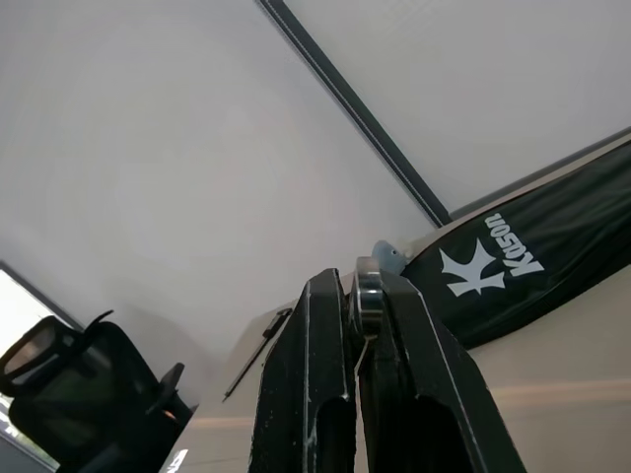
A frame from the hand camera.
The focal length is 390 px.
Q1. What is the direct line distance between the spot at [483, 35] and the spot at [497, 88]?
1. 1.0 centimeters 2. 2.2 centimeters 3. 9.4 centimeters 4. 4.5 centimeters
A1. 3

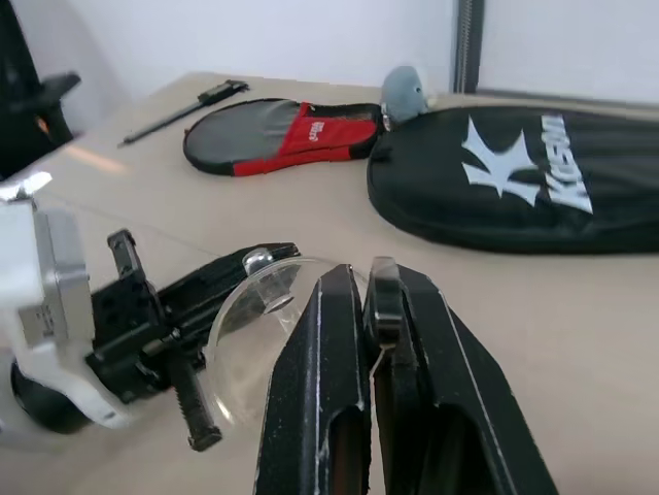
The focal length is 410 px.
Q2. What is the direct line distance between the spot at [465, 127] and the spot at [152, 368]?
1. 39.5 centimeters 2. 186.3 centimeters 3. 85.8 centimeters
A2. 1

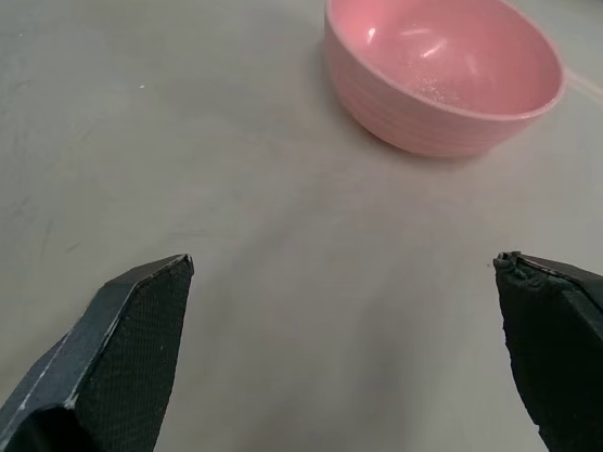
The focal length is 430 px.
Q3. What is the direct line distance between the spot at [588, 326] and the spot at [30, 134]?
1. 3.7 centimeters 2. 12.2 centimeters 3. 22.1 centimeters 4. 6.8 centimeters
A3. 3

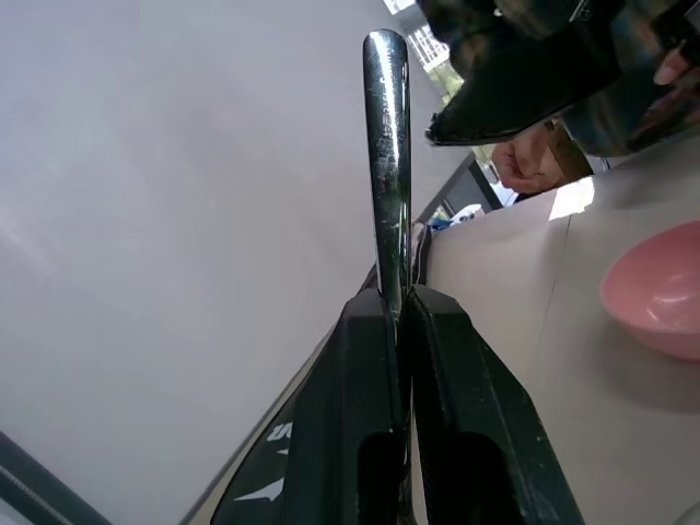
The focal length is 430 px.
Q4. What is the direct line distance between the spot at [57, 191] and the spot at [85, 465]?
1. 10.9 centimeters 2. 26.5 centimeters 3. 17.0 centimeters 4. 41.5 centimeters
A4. 4

